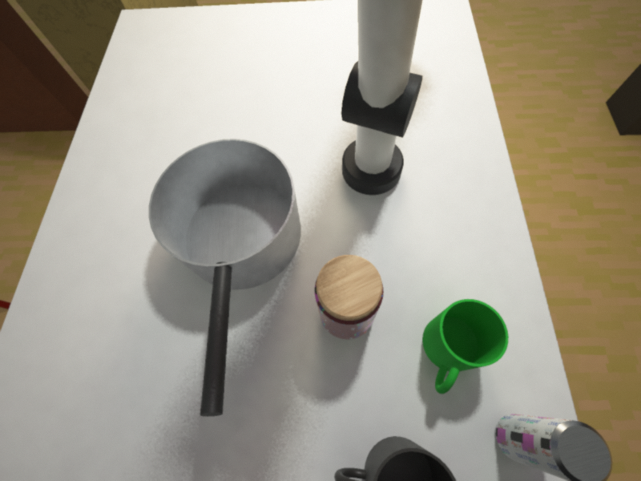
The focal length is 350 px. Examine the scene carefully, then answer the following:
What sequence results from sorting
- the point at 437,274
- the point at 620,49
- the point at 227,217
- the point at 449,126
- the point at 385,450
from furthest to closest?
the point at 620,49 → the point at 449,126 → the point at 227,217 → the point at 437,274 → the point at 385,450

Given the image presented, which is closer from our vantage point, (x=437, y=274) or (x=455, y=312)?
(x=455, y=312)

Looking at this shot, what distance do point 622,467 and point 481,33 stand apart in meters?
2.129

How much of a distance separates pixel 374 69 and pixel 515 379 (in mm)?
433

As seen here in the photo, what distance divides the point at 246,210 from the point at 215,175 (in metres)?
0.076

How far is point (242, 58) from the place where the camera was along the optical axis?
748mm

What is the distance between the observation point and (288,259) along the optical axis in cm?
53.6

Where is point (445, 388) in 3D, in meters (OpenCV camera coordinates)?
(0.144, 0.171, 0.402)

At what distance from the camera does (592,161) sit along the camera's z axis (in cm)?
161.7

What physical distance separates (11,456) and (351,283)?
0.508 metres

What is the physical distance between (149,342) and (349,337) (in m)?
0.295

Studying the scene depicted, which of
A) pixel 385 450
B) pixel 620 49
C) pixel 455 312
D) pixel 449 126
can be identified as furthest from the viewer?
pixel 620 49

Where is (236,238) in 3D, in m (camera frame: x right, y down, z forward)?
(-0.137, -0.003, 0.569)

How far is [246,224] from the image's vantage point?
1.896 ft

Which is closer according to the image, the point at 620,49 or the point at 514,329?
the point at 514,329

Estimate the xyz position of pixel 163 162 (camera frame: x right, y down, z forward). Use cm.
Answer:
(-29.1, -14.5, 64.5)

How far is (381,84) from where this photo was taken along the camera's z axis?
0.393 m

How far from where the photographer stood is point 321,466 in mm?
437

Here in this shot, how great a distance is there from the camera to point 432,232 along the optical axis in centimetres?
56.0

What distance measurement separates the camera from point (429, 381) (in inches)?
18.51

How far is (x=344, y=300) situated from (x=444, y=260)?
23.1 centimetres

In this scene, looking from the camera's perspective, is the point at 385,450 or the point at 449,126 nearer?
the point at 385,450

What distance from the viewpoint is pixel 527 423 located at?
1.244ft
